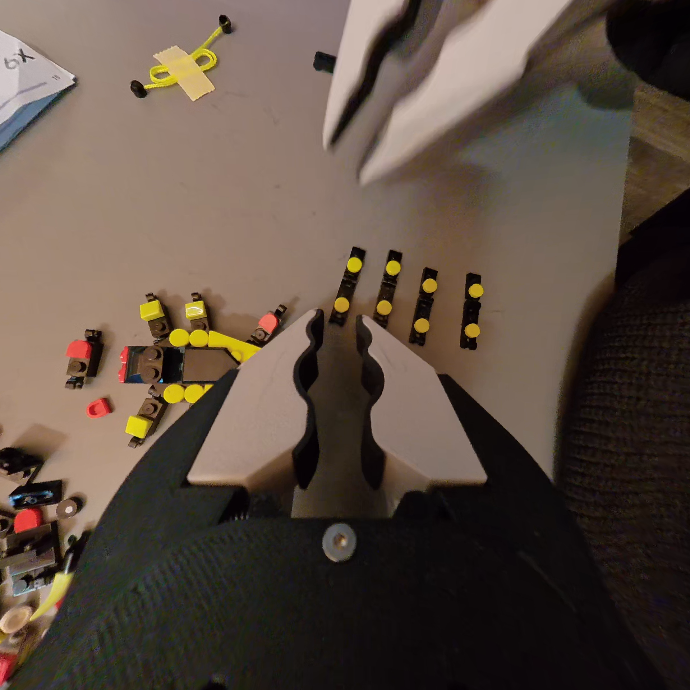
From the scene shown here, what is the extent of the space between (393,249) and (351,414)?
9.9 centimetres

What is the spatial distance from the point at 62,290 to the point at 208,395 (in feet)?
0.385

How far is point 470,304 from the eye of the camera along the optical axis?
16.9cm

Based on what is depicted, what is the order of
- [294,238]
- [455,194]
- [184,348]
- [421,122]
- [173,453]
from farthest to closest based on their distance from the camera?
[455,194] > [294,238] > [184,348] > [421,122] > [173,453]

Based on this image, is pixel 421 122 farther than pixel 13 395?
No

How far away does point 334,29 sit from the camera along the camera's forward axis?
19.0 cm

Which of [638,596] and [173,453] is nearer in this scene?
[173,453]

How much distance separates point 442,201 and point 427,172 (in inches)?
0.82

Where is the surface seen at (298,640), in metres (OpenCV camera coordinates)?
(-0.006, 0.041, 0.040)

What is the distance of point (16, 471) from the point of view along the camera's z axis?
4.54 inches

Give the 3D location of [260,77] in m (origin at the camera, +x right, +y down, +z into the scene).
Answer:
(-0.051, -0.162, 0.175)

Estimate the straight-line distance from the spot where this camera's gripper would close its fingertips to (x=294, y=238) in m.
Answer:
0.055

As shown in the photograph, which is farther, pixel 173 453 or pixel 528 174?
pixel 528 174

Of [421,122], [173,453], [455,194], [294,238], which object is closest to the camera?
[173,453]

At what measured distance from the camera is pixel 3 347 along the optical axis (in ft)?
0.431

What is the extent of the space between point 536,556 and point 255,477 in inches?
2.22

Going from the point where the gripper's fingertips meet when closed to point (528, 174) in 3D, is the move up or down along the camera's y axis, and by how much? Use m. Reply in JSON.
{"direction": "up", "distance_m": 0.102}

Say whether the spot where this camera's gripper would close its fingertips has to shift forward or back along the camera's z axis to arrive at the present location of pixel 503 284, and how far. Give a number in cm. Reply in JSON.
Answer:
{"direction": "forward", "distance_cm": 2.8}

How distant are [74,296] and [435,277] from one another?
0.612 ft

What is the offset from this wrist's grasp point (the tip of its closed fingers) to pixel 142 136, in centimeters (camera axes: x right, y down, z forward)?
(-11.0, -9.9, 0.5)

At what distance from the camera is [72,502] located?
12.4 cm

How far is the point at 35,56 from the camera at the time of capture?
0.150 metres

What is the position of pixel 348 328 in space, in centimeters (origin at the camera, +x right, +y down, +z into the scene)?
(0.2, -0.9, 16.0)

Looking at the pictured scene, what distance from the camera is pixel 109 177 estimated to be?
151 millimetres

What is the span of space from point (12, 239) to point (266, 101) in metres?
0.151

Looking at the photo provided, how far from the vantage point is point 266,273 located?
0.516ft

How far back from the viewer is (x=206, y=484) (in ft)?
0.207
